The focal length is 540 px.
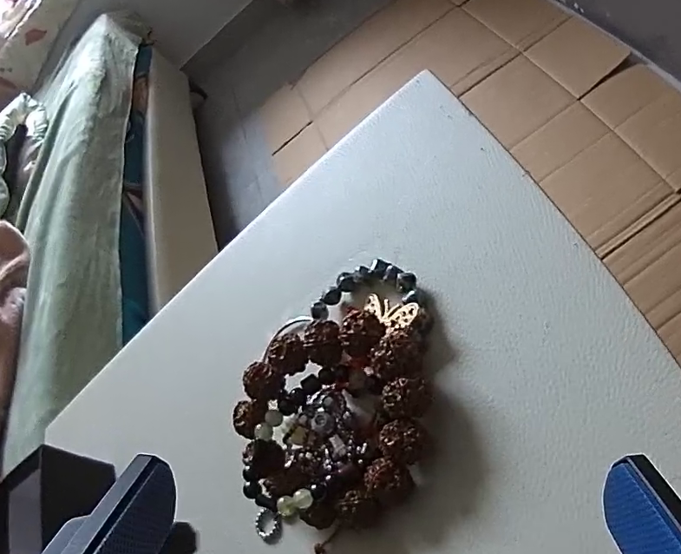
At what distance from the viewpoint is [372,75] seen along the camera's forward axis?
3.700ft

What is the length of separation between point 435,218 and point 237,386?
0.463 feet

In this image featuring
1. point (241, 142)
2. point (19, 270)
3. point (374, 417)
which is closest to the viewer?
point (374, 417)

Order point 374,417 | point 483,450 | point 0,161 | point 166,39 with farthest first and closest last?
1. point 166,39
2. point 0,161
3. point 374,417
4. point 483,450

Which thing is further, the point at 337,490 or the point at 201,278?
the point at 201,278

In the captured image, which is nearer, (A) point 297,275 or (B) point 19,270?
(A) point 297,275

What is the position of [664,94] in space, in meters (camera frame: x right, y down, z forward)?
(0.480, -0.286, 0.666)

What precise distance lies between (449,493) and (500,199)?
127 millimetres

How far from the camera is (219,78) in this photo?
163.6 cm

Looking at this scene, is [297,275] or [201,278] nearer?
[297,275]

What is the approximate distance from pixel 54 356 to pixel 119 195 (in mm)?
384

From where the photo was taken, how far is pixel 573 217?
27.07 inches

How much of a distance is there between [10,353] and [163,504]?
578 millimetres

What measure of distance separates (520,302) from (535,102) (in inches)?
28.66

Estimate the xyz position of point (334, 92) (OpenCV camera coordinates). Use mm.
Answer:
(-19, -428, 1192)

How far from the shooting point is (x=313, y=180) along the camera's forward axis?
32.0cm

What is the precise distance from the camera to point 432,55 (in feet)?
3.401

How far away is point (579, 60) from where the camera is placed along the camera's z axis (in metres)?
0.795

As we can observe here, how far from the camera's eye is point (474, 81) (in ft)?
3.039

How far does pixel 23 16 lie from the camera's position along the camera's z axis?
1432mm

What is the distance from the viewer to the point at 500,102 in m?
0.863

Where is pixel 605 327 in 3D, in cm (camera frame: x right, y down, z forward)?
(9.4, 1.7, 17.5)

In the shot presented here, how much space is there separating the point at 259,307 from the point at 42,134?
0.952m
